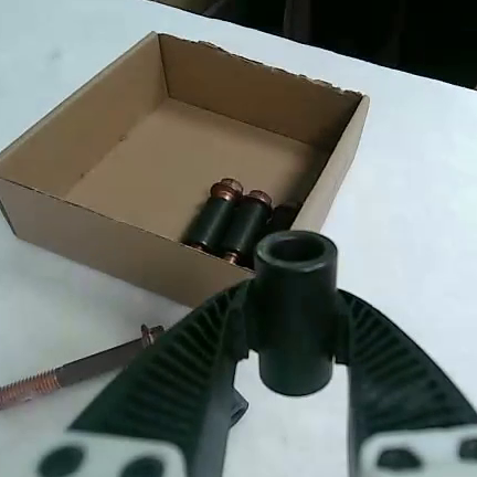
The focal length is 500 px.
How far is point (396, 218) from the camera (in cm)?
31.7
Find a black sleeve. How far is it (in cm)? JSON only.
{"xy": [296, 292], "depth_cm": 11.5}
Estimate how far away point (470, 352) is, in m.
0.260
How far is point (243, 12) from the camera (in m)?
1.497
